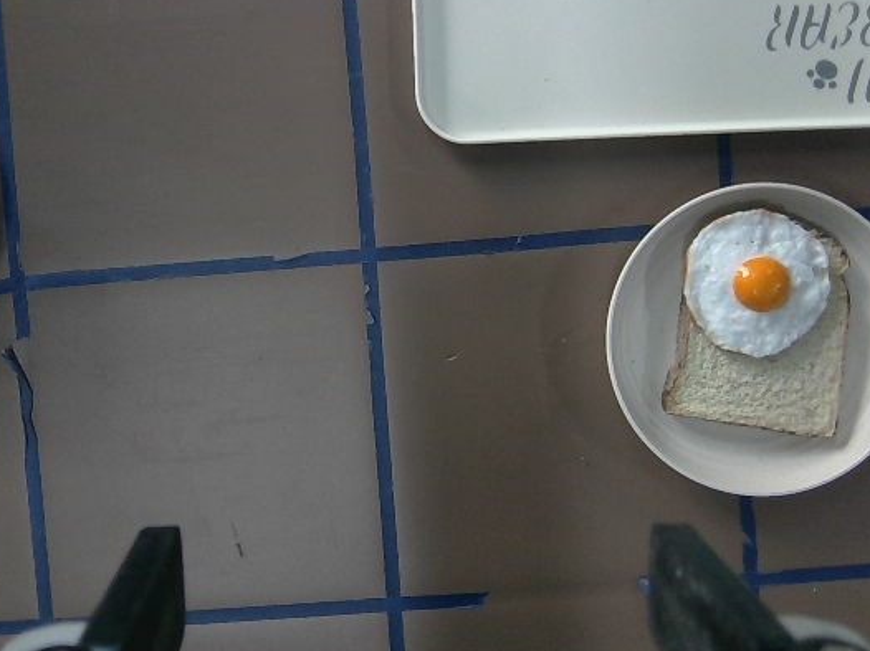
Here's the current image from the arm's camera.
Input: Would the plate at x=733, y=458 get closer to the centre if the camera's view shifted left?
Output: no
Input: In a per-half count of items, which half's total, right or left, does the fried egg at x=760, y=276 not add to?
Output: left
